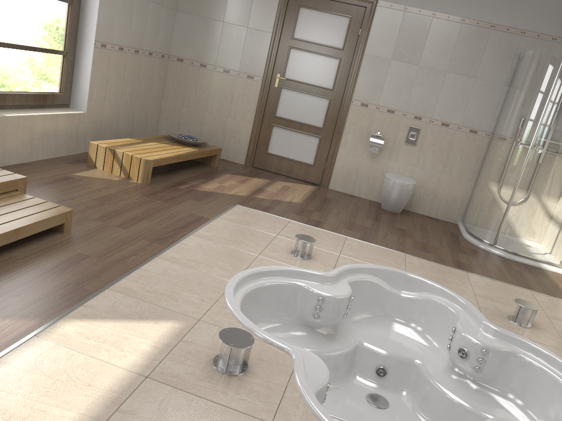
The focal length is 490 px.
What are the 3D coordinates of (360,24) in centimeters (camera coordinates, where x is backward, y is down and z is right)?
(-533, -204, 87)

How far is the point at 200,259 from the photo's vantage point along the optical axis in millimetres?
2988

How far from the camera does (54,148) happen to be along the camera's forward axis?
171 inches

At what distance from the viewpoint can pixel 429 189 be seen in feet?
18.1

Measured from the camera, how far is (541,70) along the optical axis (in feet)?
14.4

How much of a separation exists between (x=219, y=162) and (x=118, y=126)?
121 centimetres

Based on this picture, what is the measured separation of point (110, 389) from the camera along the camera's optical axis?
68.0 inches

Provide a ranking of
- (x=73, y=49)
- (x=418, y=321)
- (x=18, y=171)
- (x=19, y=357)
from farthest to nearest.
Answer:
(x=73, y=49), (x=18, y=171), (x=418, y=321), (x=19, y=357)

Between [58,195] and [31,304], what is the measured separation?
1.54 meters

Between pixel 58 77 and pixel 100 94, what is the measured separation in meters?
0.44

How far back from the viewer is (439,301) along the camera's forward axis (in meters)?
3.38

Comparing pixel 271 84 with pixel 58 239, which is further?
pixel 271 84

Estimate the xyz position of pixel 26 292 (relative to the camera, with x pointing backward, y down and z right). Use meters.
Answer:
(-2.20, 0.37, -1.15)

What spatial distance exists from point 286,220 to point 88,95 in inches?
88.7

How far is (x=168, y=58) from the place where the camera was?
590 centimetres

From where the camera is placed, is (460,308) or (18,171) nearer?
(460,308)

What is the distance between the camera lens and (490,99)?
204 inches

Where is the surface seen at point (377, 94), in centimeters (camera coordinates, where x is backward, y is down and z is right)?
(-543, -130, 108)

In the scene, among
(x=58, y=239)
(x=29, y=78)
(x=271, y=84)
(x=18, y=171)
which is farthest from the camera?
(x=271, y=84)

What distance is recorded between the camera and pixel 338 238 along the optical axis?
4027 mm

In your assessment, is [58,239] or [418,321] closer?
[58,239]

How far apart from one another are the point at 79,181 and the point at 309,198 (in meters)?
2.27

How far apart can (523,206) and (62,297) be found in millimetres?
4012
